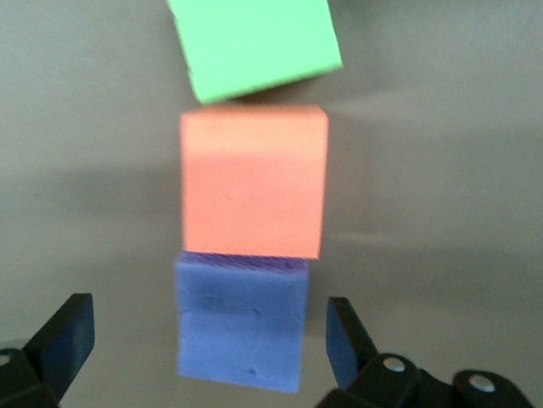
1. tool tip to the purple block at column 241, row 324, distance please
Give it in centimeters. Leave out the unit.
2.1
